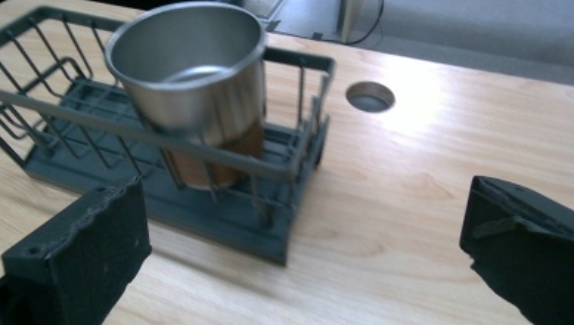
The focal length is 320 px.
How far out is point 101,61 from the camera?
1.205ft

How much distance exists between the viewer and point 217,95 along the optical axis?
0.473 ft

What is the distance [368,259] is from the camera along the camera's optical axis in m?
0.223

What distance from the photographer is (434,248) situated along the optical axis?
22.8cm

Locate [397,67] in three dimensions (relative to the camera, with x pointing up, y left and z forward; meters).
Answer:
(0.107, -0.124, 0.364)

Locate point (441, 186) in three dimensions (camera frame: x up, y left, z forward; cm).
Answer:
(-2.0, -12.4, 26.1)

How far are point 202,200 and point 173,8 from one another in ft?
0.409

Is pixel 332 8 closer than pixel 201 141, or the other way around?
pixel 201 141

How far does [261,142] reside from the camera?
0.639ft

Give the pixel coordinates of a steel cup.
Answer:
[192,77]

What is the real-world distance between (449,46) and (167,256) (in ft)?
5.703

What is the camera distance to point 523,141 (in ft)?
0.964

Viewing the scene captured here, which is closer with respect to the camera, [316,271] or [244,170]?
[244,170]

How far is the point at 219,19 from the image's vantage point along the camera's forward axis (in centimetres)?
19.1

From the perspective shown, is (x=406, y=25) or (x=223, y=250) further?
(x=406, y=25)

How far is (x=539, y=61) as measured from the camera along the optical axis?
59.44 inches

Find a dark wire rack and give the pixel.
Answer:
(53, 127)

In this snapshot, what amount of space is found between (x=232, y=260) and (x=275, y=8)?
1848mm

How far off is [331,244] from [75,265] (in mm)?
189
